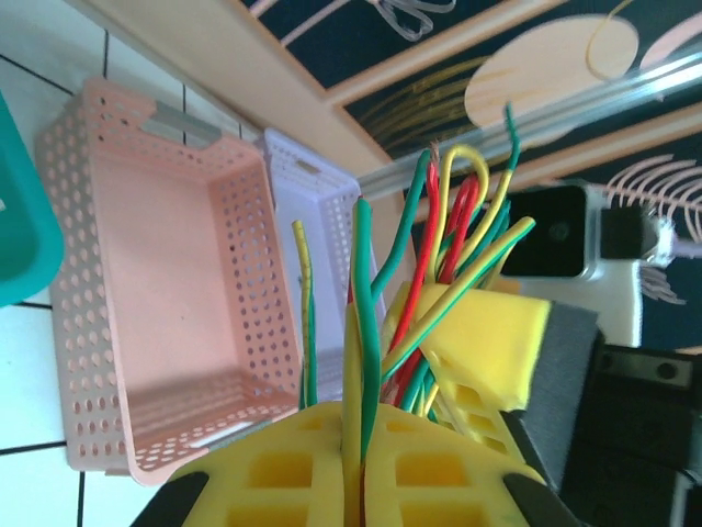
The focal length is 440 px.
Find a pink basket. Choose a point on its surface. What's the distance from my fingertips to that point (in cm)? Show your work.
Where the fingertips would meet: pixel (355, 424), depth: about 9.4 cm
Pink basket: pixel (177, 334), depth: about 42.4 cm
Forward = object depth - fingertip depth = 42.4 - 9.4 = 33.0 cm
Right of the fingertips: about -17.0 cm
Down from the fingertips: about 3.3 cm
Total distance = sqrt(forward^2 + right^2 + down^2) = sqrt(33.0^2 + (-17.0)^2 + 3.3^2) = 37.3 cm
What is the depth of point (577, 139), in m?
0.726
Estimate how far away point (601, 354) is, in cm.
15.7
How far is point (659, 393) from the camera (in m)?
0.148
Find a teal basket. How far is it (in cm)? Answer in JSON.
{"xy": [30, 231], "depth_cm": 23.4}
